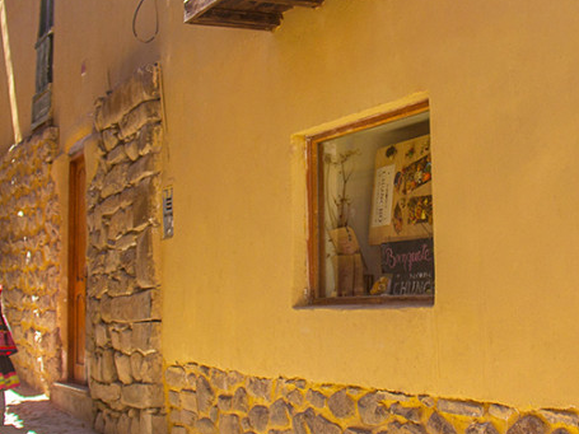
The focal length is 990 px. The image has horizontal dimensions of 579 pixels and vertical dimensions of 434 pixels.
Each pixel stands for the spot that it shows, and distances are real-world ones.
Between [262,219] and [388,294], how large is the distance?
1.11 meters

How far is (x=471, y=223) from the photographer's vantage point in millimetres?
4038

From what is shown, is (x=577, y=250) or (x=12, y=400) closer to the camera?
(x=577, y=250)

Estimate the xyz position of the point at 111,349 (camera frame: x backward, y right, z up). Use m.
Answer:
(-8.24, -1.47, -1.09)

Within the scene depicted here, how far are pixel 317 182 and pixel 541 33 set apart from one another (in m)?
2.01

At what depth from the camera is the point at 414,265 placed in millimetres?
4805

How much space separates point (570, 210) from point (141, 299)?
4548mm

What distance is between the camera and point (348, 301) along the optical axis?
5.16 metres

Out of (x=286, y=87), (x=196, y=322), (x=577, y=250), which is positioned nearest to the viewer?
(x=577, y=250)

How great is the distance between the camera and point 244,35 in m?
6.01

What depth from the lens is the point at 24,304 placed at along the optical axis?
38.8 ft

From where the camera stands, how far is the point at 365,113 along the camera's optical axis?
4.81m

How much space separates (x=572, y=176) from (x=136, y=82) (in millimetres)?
4805

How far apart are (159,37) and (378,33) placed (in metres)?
3.18

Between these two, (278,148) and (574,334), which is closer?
(574,334)

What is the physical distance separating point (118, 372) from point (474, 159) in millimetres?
4730

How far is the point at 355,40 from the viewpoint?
16.0 feet

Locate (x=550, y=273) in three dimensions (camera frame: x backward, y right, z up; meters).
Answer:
(-3.61, 0.94, -0.20)

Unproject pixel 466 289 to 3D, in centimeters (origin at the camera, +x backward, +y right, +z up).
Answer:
(-407, 72, -29)

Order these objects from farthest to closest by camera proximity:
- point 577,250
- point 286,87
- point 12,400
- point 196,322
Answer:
point 12,400, point 196,322, point 286,87, point 577,250

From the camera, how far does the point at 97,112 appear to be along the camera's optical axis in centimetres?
872

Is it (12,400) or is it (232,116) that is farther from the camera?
(12,400)

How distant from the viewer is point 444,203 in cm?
420
